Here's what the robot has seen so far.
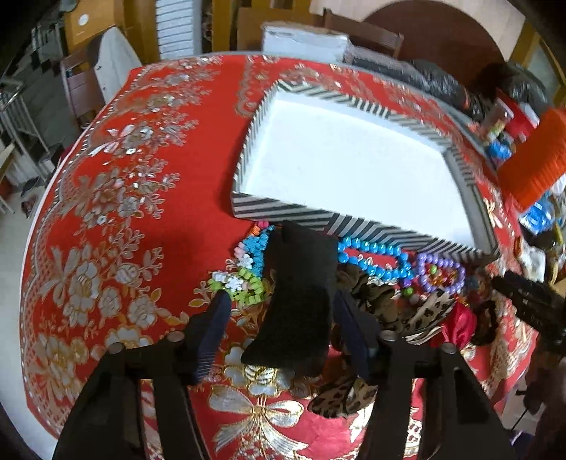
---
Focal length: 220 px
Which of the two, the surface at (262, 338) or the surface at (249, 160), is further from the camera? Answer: the surface at (249, 160)
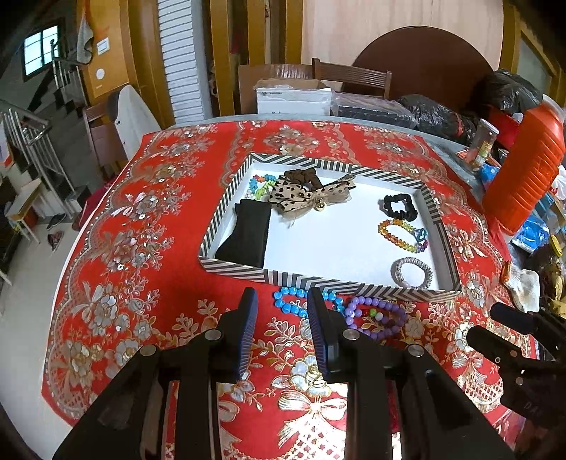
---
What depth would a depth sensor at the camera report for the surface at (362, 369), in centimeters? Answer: 5.9 centimeters
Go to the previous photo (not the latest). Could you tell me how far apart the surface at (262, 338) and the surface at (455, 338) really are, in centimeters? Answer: 17.6 centimeters
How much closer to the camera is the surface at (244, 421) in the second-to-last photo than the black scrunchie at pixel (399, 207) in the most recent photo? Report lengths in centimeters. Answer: 22.7 centimeters
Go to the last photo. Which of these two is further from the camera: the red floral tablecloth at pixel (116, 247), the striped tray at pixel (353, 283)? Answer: the red floral tablecloth
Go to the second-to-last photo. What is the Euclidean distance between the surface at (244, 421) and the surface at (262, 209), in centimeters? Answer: 16.7 centimeters
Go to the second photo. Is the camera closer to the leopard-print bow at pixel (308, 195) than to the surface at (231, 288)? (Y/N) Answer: N
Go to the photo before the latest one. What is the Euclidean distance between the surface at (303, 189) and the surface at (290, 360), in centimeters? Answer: 15.6 centimeters
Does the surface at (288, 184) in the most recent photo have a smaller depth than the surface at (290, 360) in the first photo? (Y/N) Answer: N
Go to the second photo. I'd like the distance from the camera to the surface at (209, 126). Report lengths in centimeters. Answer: 52.9 centimeters
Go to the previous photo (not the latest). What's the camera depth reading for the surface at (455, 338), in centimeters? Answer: 13.9 centimeters
